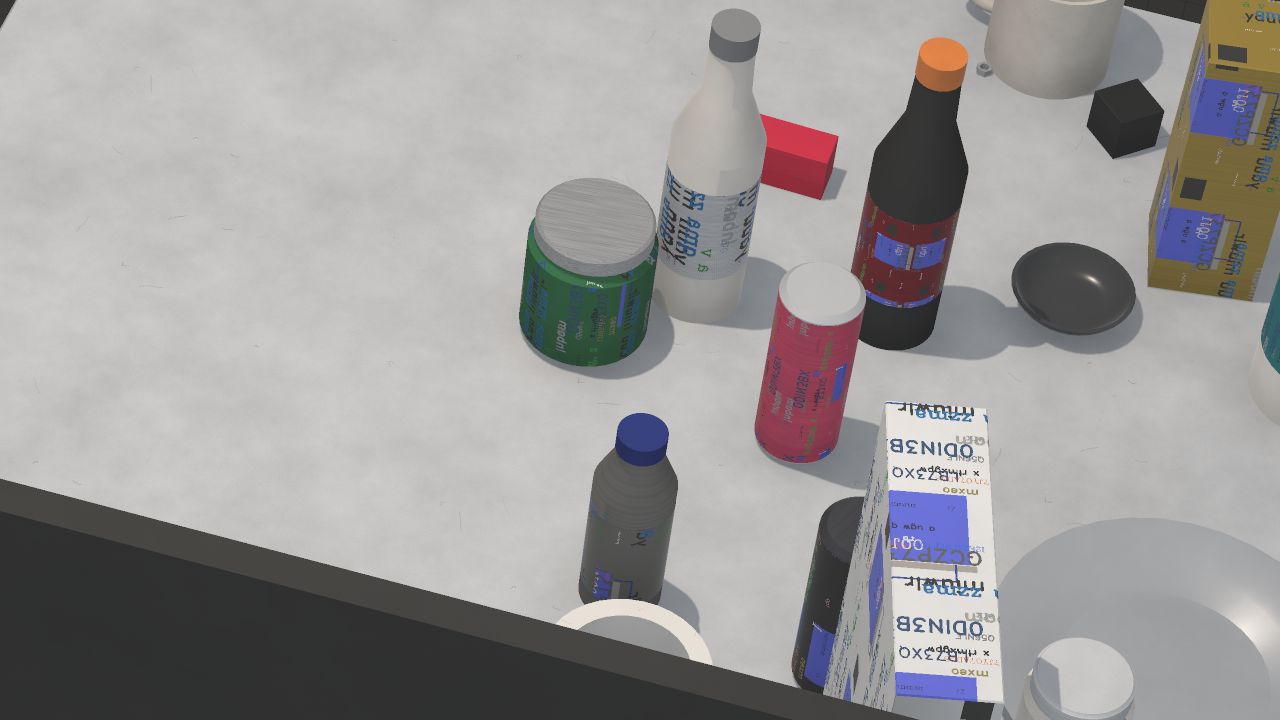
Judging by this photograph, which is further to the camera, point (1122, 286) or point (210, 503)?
point (1122, 286)

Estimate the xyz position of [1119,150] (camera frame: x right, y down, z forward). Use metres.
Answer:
(0.325, -0.142, 2.696)

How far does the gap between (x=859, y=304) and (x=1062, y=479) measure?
0.198 m

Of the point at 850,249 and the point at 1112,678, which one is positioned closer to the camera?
the point at 1112,678

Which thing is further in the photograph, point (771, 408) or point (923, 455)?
point (771, 408)

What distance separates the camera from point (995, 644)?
6.566 feet

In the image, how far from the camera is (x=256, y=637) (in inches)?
78.22

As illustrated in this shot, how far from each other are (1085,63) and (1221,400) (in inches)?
11.34

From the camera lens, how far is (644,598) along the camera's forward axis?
2370mm

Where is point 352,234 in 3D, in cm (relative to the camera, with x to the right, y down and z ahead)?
(-18.6, -8.1, 258.0)

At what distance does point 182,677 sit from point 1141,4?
2127 mm

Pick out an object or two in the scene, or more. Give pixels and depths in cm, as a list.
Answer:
- can [809,362]: 240.9 cm
- block [797,157]: 262.4 cm

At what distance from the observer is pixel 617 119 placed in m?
2.678

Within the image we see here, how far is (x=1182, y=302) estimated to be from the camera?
8.571 ft

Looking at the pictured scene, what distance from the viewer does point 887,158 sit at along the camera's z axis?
8.066ft

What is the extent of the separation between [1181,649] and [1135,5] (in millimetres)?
1645

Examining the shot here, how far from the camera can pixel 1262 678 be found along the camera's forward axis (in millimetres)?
2394

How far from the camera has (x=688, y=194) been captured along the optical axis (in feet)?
8.129
